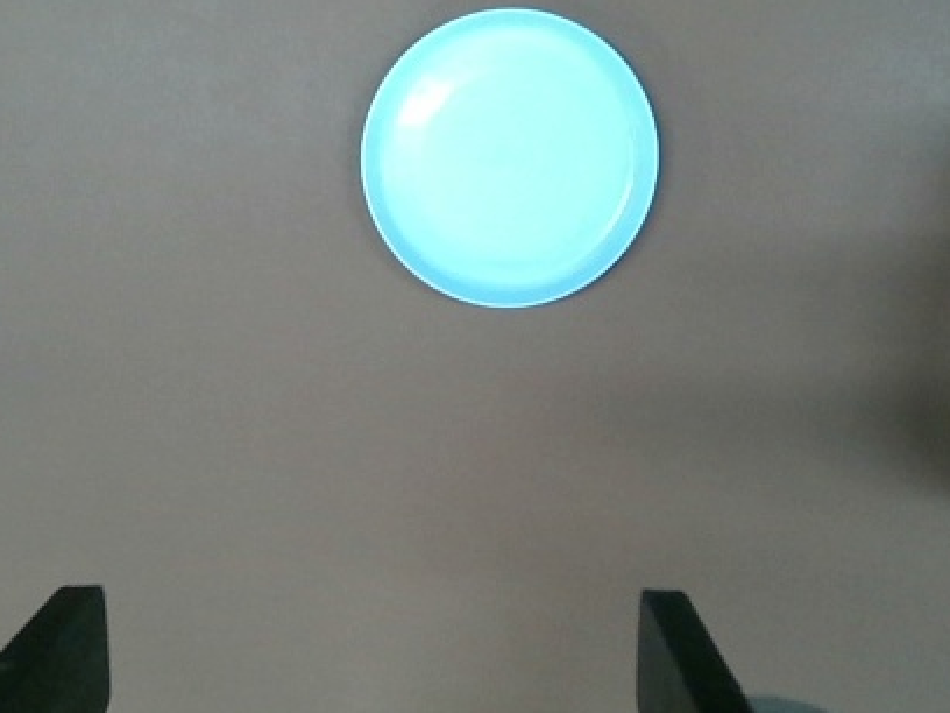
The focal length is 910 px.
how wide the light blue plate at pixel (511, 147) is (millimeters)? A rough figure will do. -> ~185 mm.
